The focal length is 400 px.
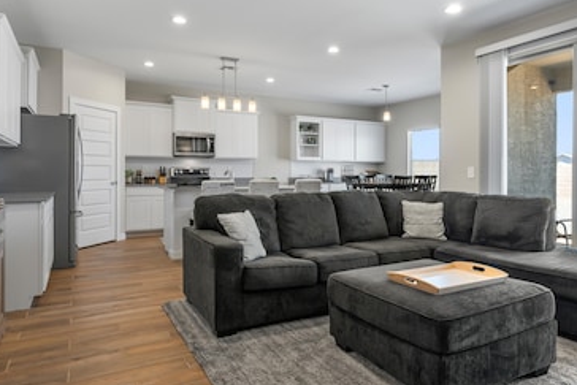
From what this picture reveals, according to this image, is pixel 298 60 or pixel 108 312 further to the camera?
pixel 298 60

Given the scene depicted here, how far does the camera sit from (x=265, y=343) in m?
2.64

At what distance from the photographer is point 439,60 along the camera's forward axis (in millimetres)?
5521

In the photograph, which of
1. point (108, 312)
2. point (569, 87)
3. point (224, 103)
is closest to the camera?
point (108, 312)

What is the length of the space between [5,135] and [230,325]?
8.27 feet

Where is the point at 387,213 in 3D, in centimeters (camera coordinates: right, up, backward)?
(101, -20, -402)

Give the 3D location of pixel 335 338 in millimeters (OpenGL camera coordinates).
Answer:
(301, -906, -2540)

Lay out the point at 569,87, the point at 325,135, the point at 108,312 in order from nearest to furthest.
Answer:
1. the point at 108,312
2. the point at 569,87
3. the point at 325,135

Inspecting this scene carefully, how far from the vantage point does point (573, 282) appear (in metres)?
2.50

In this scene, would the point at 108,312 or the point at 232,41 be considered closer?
the point at 108,312

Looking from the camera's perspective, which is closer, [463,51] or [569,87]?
[569,87]

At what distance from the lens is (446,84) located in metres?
4.96

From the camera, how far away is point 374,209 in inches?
155

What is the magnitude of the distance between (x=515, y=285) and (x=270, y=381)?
1.42 metres

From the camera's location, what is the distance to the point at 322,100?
883cm

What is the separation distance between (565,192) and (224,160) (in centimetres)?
587

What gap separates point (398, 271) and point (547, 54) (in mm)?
3298

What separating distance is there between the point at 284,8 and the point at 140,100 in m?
4.22

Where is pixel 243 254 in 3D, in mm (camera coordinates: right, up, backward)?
(-306, -426, -2846)

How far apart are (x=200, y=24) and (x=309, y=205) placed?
2412 mm

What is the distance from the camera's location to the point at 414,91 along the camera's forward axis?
769cm

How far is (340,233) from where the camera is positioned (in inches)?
146

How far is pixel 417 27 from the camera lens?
437 centimetres
